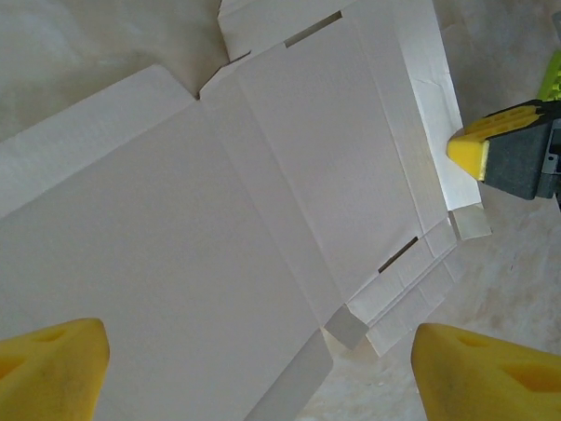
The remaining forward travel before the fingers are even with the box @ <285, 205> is 6.3 in.
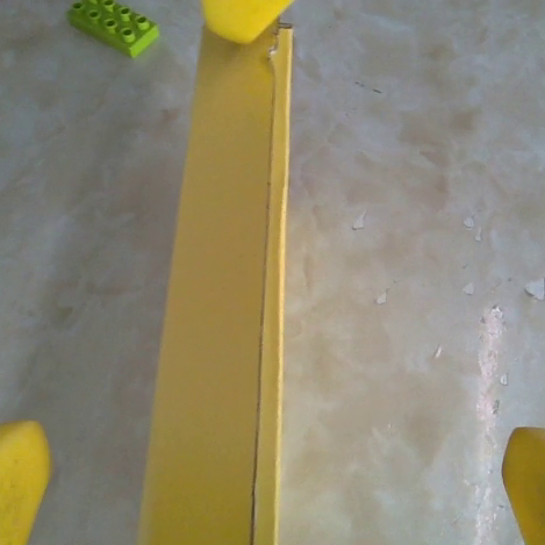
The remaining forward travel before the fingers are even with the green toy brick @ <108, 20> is 12.4 in.
